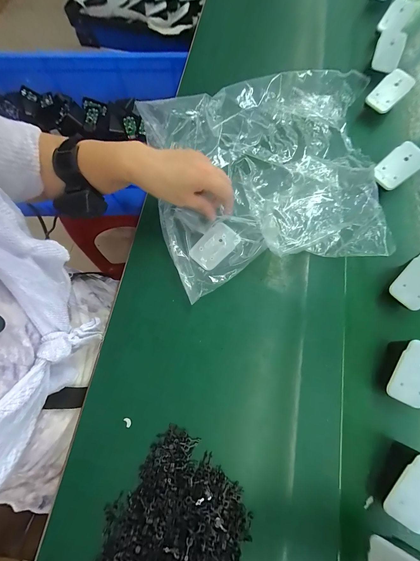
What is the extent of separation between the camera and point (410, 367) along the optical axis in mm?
250

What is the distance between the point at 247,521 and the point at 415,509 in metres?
0.161

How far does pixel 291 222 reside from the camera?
0.332 meters

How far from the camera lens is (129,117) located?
0.624 metres

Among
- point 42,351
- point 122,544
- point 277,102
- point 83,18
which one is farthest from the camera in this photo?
point 83,18

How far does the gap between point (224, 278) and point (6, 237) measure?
0.214 meters

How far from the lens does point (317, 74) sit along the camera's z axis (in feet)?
1.026

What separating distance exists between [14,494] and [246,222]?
464 mm

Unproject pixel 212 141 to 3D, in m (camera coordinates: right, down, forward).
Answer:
(0.004, -0.217, 0.363)

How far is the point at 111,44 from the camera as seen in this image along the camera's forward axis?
2.208 ft

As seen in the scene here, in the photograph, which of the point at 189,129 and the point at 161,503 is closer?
the point at 161,503

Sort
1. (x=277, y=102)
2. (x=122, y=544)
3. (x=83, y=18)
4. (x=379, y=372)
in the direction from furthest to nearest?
(x=83, y=18), (x=277, y=102), (x=379, y=372), (x=122, y=544)

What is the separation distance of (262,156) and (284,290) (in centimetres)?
21.3

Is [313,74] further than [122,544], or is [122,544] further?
[313,74]

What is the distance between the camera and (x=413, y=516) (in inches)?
8.72

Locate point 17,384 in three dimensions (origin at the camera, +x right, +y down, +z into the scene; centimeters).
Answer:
(-16.0, 8.6, 19.2)

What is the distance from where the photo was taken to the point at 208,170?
261 millimetres

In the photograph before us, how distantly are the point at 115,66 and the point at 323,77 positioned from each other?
0.526m

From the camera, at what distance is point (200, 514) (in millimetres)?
238

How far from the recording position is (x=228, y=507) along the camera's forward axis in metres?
0.242

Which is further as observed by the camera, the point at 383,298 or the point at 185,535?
the point at 383,298

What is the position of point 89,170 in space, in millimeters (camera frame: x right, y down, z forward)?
(-143, -130, 276)

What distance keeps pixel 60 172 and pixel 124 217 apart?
406mm
